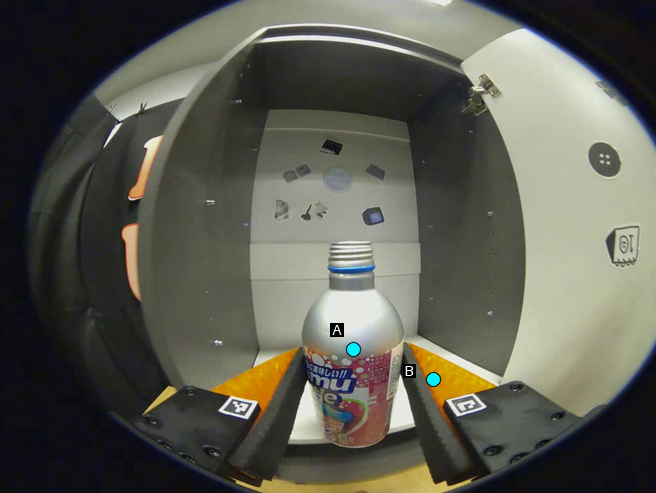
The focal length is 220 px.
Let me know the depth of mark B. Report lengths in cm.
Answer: Close to 8.3 centimeters.
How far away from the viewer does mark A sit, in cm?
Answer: Close to 9.7 centimeters.
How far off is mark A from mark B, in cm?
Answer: Around 4.8 centimeters.
